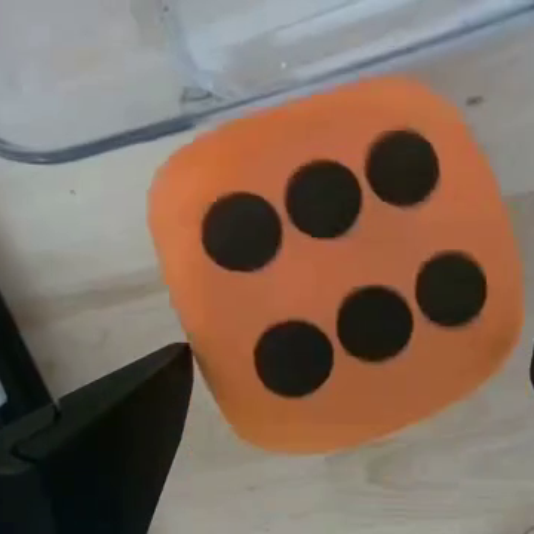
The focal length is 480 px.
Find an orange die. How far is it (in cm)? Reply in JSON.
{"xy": [330, 221], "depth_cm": 10.4}
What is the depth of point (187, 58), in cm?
18.4
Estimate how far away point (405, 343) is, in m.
0.10
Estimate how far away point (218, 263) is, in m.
0.11
